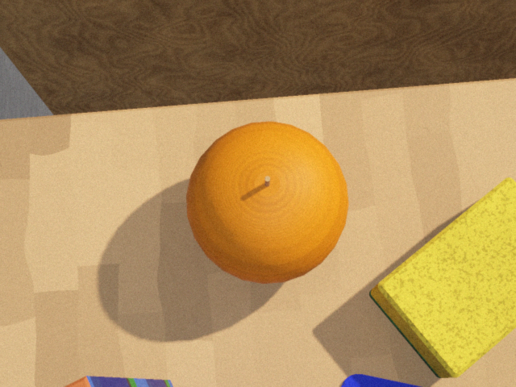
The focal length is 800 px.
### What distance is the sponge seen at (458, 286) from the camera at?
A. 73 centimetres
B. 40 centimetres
B

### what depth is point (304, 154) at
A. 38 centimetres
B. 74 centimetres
A

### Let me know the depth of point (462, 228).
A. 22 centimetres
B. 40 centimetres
B

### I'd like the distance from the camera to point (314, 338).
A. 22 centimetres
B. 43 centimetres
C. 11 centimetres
B

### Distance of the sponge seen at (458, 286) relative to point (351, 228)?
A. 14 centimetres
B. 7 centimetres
B

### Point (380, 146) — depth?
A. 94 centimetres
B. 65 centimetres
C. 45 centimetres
C

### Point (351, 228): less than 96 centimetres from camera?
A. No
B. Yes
B

